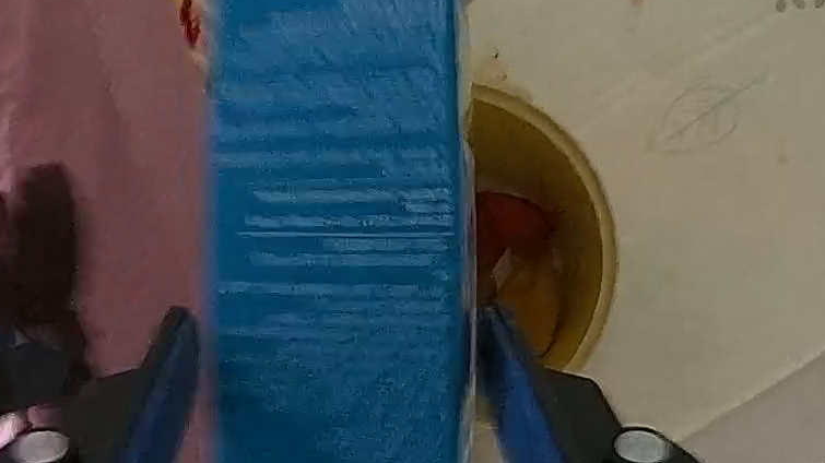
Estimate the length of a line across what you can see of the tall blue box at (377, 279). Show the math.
Actual size: about 4.3 cm
Edges: (205, 276), (473, 281)
Size in pixels = sqrt((473 - 205)^2 + (281 - 276)^2) = 268 px
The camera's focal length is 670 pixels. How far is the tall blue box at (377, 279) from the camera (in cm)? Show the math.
Depth = focal length * actual size / size in pixels = 670 * 4.3 / 268 = 10.8 cm
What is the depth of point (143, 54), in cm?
49.4
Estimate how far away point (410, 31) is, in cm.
10.2
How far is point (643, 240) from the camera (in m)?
0.68
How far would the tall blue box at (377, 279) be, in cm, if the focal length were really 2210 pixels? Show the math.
Depth = focal length * actual size / size in pixels = 2210 * 4.3 / 268 = 35.5 cm
